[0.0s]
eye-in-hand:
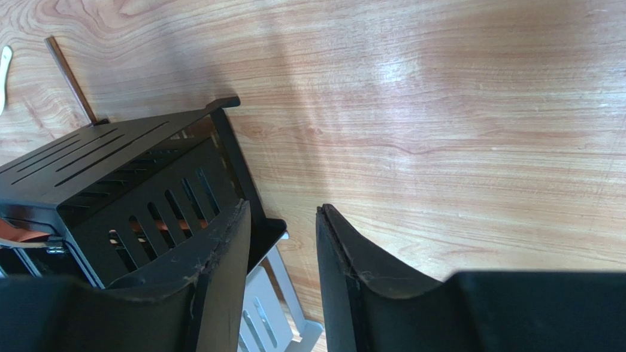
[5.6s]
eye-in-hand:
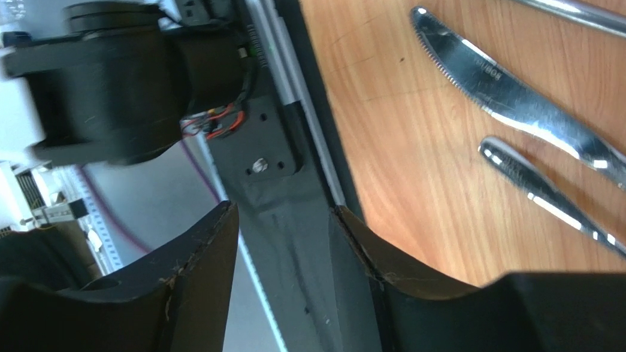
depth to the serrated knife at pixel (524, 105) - 0.202 m
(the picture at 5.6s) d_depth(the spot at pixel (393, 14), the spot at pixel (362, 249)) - 0.128 m
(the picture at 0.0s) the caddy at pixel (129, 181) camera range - 0.205 m
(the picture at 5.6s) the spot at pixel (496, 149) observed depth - 0.219 m
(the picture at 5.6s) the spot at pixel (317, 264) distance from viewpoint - 0.341 m
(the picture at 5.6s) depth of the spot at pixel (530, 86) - 0.199 m
